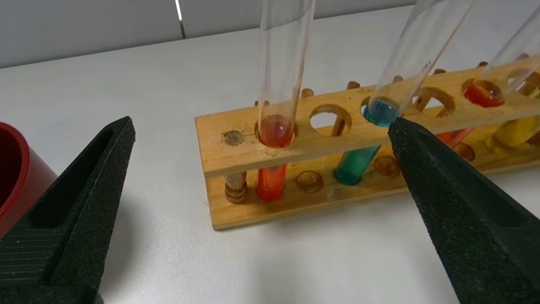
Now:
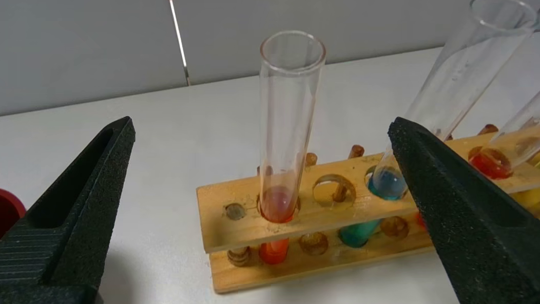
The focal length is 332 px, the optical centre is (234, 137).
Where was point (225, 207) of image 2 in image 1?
[223, 134]
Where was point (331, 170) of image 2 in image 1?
[328, 100]
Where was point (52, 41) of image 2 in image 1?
out of view
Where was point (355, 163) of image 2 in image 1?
[351, 93]
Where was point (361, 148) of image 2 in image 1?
[357, 84]
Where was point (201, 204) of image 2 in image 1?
[200, 131]
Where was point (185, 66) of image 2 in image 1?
[180, 20]
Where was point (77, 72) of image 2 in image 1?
[71, 23]
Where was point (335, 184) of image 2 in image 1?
[332, 117]
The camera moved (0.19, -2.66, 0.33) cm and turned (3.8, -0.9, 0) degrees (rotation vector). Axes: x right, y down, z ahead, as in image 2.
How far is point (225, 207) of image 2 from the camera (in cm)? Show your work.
Match in image 1: (223, 134)
Lens distortion: small
With the camera's turn undone = (223, 134) rotated by (-3.8, 0.9, 0) degrees = (228, 156)
Shift in y = 156 - 207 = -51 px
Pixels from centre = 156 - 137 = 19 px
Depth = (focal length * move down - pixels from centre * move ahead) / shift = (332 * (-2.66) - 19 * 0.33) / (-51) = (-883.12 - 6.27) / (-51) = -889.39 / (-51) = 17.4 cm
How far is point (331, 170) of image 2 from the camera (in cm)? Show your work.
Match in image 1: (328, 100)
Lens distortion: small
With the camera's turn undone = (328, 100) rotated by (-3.8, 0.9, 0) degrees = (333, 122)
Shift in y = 122 - 170 = -48 px
Pixels from centre = 122 - 137 = -15 px
Depth = (focal length * move down - pixels from centre * move ahead) / shift = (332 * (-2.66) - (-15) * 0.33) / (-48) = (-883.12 - (-4.95)) / (-48) = -878.17 / (-48) = 18.3 cm
